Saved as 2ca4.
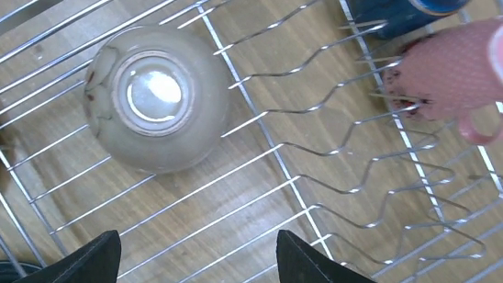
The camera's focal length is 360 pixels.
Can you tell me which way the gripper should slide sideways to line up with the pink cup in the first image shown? right
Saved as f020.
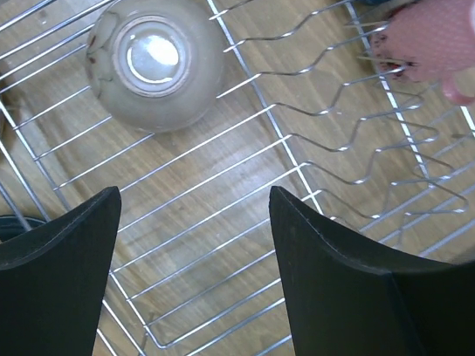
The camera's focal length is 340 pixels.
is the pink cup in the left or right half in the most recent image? right
